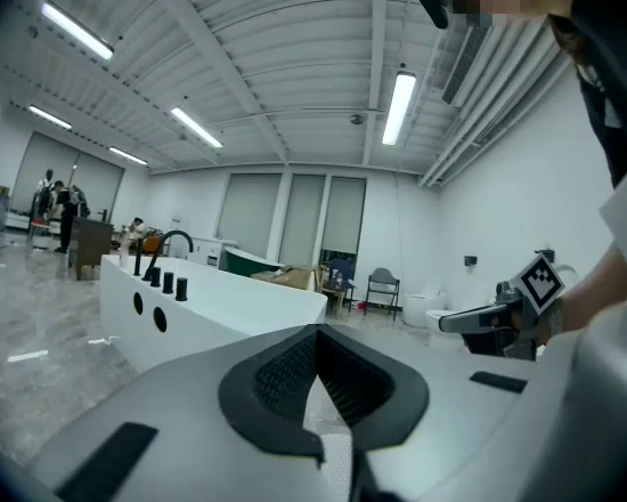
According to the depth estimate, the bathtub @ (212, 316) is 0.52 m from the camera.
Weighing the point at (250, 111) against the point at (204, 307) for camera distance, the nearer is the point at (204, 307).
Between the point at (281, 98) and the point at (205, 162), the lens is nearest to the point at (281, 98).
